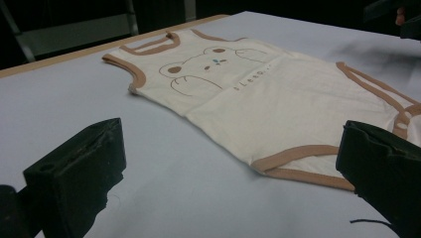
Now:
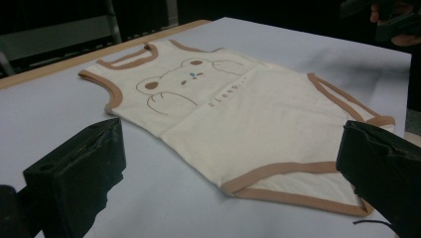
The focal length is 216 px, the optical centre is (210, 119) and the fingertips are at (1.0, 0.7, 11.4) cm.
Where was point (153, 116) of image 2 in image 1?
[177, 96]
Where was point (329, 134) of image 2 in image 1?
[365, 119]
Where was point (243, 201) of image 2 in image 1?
[276, 181]
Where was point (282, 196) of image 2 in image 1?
[317, 178]
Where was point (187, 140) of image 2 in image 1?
[213, 120]
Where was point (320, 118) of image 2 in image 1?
[353, 104]
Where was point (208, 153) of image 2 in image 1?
[235, 132]
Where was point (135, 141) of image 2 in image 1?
[159, 119]
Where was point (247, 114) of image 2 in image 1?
[275, 98]
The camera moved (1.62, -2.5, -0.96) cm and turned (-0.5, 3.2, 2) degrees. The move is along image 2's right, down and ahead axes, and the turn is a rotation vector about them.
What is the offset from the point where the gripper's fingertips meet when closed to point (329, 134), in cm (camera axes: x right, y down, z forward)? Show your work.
Same point in image 1: (365, 119)
Lens distortion: small
With the camera's turn undone = (365, 119) rotated by (0.5, -3.2, -2) degrees = (347, 112)
Shift in y = 112 - 134 = -22 px
Pixels from centre = 112 - 119 = -7 px
Depth = (focal length * move down - pixels from centre * move ahead) / shift = (216 * (-2.5) - (-7) * (-0.96)) / (-22) = (-540 - 6.72) / (-22) = -546.72 / (-22) = 24.9 cm
Right of the camera = (x - centre x) * depth / focal length = (329 - 210) * 24.9 / 216 = 13.7 cm
Down from the camera = (y - centre y) * depth / focal length = (134 - 119) * 24.9 / 216 = 1.7 cm
From the fingertips = (right, down, depth) - fingertips = (13.7, 1.7, 24.9) - (1.0, 0.7, 11.4) = (12.7, 1.0, 13.5) cm
Between the fingers? no
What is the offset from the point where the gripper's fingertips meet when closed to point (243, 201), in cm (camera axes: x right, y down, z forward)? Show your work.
Same point in image 1: (276, 181)
Lens distortion: small
With the camera's turn undone = (276, 181) rotated by (0.5, -3.2, -2) degrees = (265, 176)
Shift in y = 176 - 201 = -25 px
Pixels from centre = 176 - 119 = 57 px
Depth = (focal length * move down - pixels from centre * move ahead) / shift = (216 * (-2.5) - 57 * (-0.96)) / (-25) = (-540 - (-54.72)) / (-25) = -485.28 / (-25) = 19.4 cm
Right of the camera = (x - centre x) * depth / focal length = (243 - 210) * 19.4 / 216 = 3.0 cm
Down from the camera = (y - centre y) * depth / focal length = (201 - 119) * 19.4 / 216 = 7.4 cm
From the fingertips = (right, down, depth) - fingertips = (3.0, 7.4, 19.4) - (1.0, 0.7, 11.4) = (2.0, 6.7, 8.0) cm
Between the fingers? no
